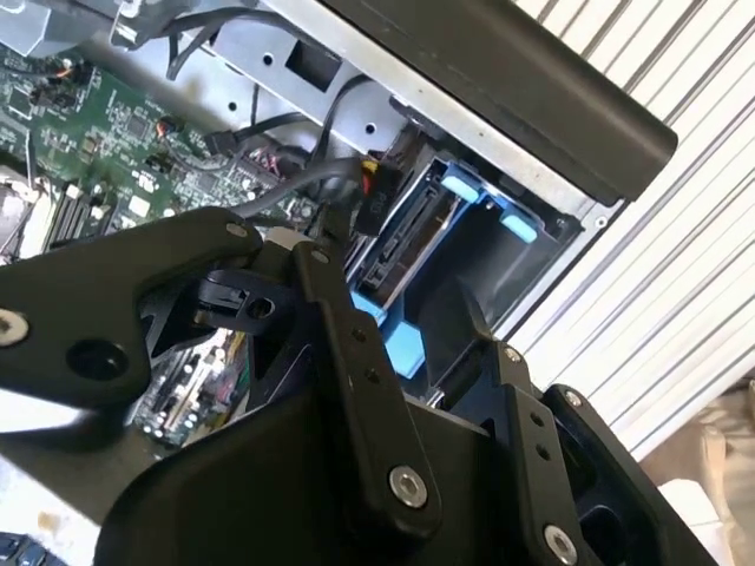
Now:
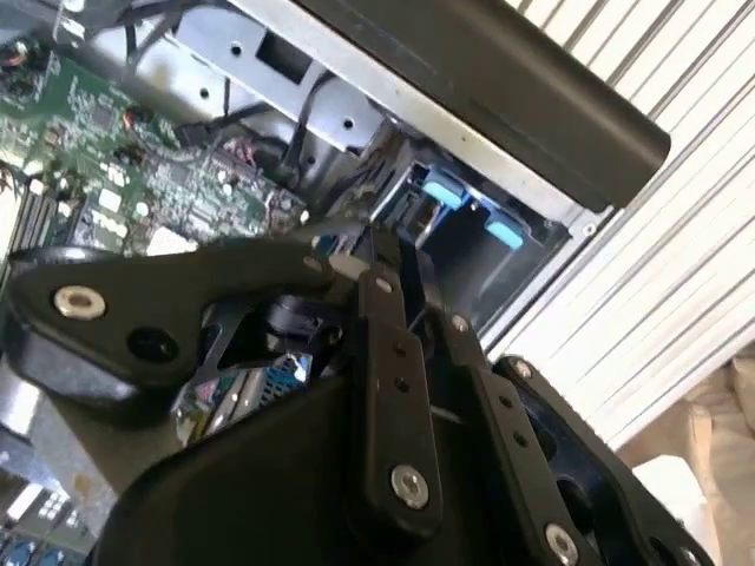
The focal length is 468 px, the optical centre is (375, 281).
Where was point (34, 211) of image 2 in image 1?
[68, 215]
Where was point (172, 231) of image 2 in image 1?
hidden
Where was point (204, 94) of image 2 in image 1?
[233, 107]
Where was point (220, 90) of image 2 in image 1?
[248, 103]
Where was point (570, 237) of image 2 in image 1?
[582, 230]
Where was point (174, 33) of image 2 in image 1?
[211, 43]
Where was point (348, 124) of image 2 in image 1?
[370, 129]
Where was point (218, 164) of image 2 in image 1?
[244, 172]
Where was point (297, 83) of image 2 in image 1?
[324, 90]
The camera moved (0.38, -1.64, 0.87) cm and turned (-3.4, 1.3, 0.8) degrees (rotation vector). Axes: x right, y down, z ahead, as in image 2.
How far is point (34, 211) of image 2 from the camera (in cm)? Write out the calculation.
Match in image 1: (68, 215)
Lens distortion: small
Without the rotation = (68, 215) rotated by (3.4, -1.3, -0.8) degrees = (48, 190)
Shift in y = 190 - 211 = -21 px
Pixels from centre = 190 - 281 = -91 px
Depth = (focal length * move down - pixels from centre * move ahead) / shift = (468 * (-1.64) - (-91) * 0.87) / (-21) = (-767.52 - (-79.17)) / (-21) = -688.35 / (-21) = 32.8 cm
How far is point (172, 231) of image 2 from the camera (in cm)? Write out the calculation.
Match in image 1: hidden, so can't triangulate
Depth: about 33.8 cm
